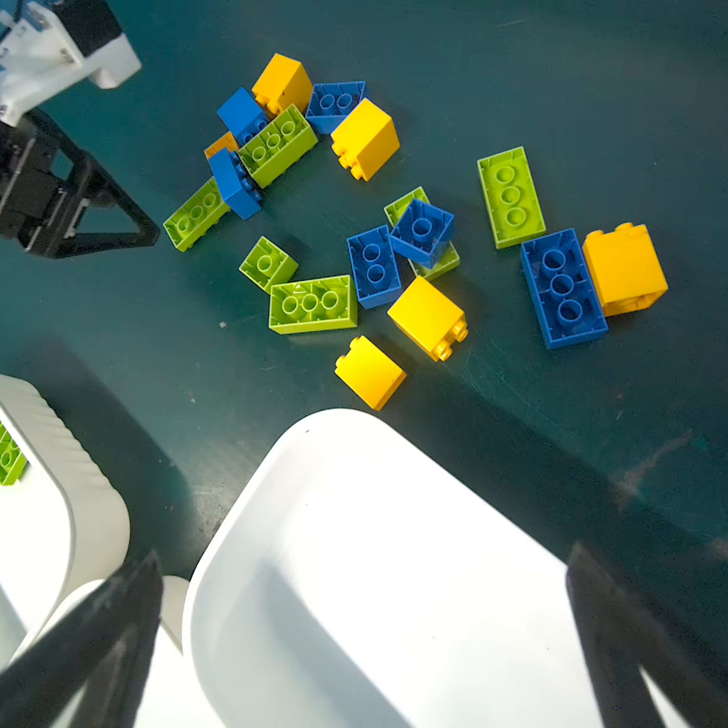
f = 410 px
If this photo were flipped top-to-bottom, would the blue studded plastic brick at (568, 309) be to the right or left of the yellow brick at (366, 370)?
Right.

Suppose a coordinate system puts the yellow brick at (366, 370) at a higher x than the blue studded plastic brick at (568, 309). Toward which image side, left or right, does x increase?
Left.

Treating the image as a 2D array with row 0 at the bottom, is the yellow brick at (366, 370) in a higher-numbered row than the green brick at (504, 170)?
No.

